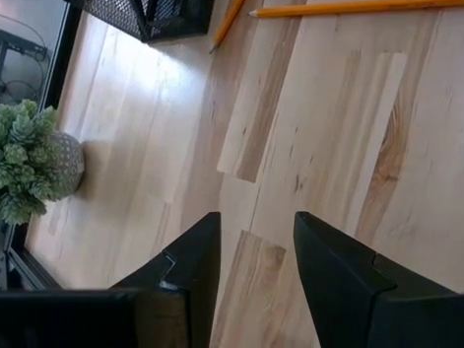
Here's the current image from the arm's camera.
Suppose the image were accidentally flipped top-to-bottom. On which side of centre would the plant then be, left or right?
left
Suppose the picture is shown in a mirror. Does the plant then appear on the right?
yes
